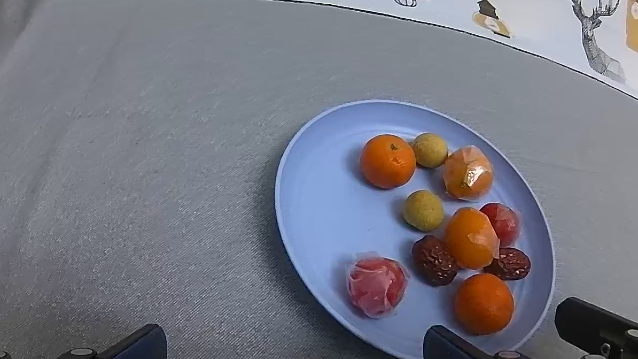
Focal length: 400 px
Question: Hey, can you tell me if the small orange fruit at (388, 160) is narrower than 8 centimeters?
Answer: Yes.

Question: The light blue plate at (331, 219) is fixed in place; which horizontal direction should the grey cloth at (82, 155) be shifted to reach it?
Answer: Right.

Question: The spot occupied by the grey cloth at (82, 155) is where the small orange fruit at (388, 160) needs to end up; what move in the camera's left/right, up/down and forward/back directions gets it there?
Answer: 20.9 centimeters to the left / 0.7 centimeters up / 0.5 centimeters back.

Question: Which vertical direction in the frame gets the light blue plate at (331, 219) over to the small orange fruit at (388, 160)?
Answer: Up.

